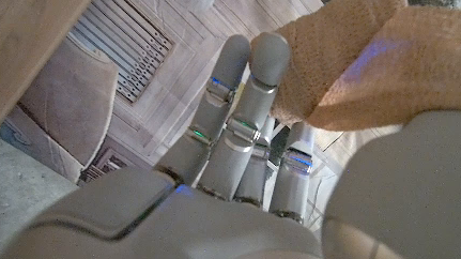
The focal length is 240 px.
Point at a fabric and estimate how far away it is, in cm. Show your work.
Pixel: (66, 101)
Endpoints: (50, 136), (109, 58)
Apparent size = √((109 - 50)² + (136 - 58)²) = 98 px
True size ≈ 17.0 cm
Distance = focal length × true size / apparent size = 240 × 17.0 / 98 = 41.6 cm
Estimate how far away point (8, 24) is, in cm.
29.2
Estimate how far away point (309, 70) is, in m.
0.11
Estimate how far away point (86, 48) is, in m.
0.42
